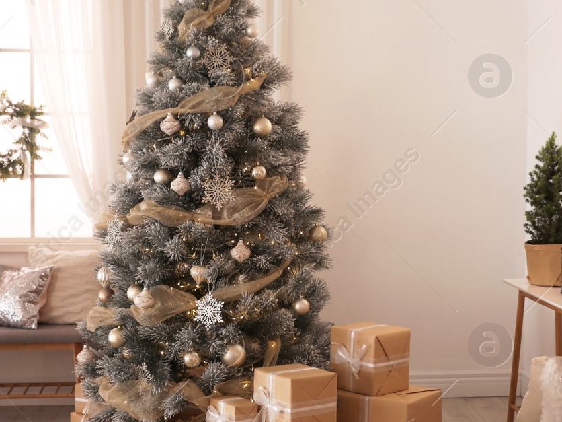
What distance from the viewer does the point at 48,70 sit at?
4103mm

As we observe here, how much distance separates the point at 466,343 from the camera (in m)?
4.18

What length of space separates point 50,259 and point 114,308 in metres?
1.20

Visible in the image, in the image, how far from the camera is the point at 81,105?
13.6 ft

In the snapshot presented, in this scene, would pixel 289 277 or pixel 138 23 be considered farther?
pixel 138 23

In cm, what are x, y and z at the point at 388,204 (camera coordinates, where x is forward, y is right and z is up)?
(414, 60, 3)

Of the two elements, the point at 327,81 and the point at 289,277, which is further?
the point at 327,81

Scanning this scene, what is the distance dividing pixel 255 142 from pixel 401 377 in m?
1.08

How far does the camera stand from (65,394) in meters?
3.87

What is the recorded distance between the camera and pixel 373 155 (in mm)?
4130

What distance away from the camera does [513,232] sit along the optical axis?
4151 mm

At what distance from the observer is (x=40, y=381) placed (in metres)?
4.27

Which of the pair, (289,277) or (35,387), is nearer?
(289,277)

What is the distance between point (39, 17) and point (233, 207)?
1.91 m

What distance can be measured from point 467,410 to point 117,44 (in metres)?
2.68

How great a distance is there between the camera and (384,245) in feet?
13.6

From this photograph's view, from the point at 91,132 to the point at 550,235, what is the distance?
94.8 inches

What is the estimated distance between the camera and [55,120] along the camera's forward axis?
410 centimetres

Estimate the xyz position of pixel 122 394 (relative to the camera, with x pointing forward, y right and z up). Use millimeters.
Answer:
(2922, -594, -693)

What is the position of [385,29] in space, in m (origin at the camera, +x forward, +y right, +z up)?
(4.11, 0.58, 0.99)

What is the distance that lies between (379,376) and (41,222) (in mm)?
2333
